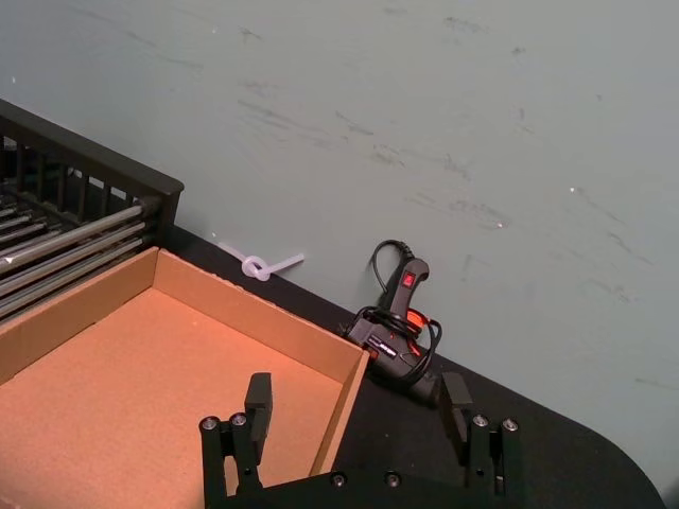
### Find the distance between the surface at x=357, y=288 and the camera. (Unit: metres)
Approx. 0.43 m.

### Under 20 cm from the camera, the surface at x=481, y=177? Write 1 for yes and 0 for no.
0

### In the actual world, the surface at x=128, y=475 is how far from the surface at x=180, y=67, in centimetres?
Approx. 36 cm.

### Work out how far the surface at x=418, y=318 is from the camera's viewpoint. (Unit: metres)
Approx. 0.38 m.

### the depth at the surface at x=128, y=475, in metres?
Approx. 0.23 m.

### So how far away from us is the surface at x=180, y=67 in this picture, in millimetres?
Approx. 408 mm.

